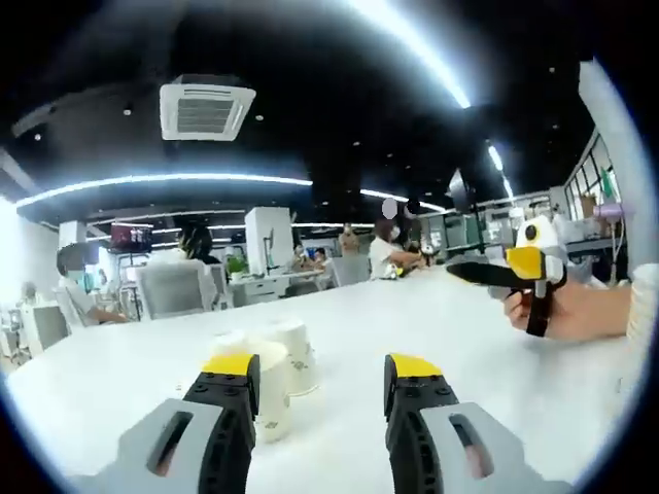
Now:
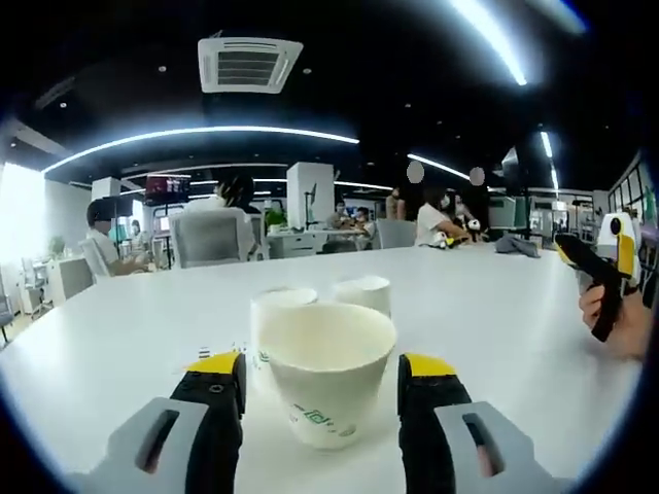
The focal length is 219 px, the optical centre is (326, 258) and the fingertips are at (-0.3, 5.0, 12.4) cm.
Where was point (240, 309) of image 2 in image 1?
[208, 353]
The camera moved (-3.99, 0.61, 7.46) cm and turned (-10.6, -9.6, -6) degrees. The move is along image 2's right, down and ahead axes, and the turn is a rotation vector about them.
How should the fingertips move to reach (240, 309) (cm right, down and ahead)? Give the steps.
In image 1: (208, 353)
Lens distortion: too large to triangulate
Depth by eye ≈ 34.5 cm
Right of the camera ≈ -14.6 cm
Down from the camera ≈ 8.7 cm
Offset = (right, down, depth) − fingertips = (-14.6, 8.7, 34.5) − (-0.3, 5.0, 12.4) = (-14.3, 3.7, 22.1) cm
Between the fingers? no
